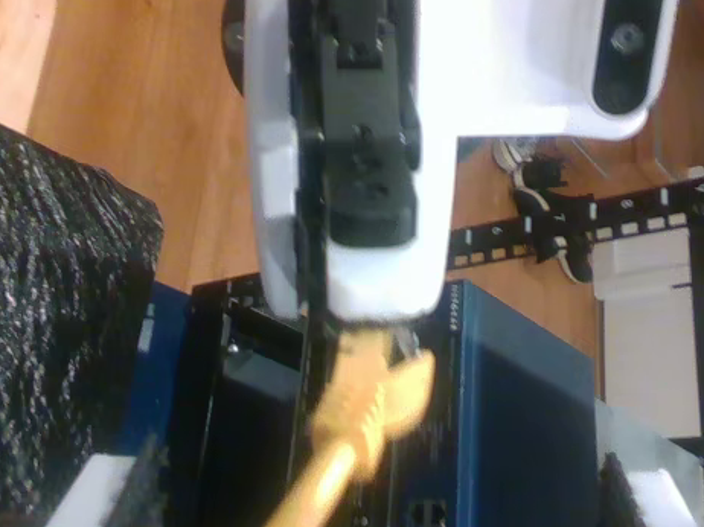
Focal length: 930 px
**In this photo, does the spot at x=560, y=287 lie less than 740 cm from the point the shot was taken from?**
yes

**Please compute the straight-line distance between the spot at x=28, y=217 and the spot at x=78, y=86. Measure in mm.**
1222 mm

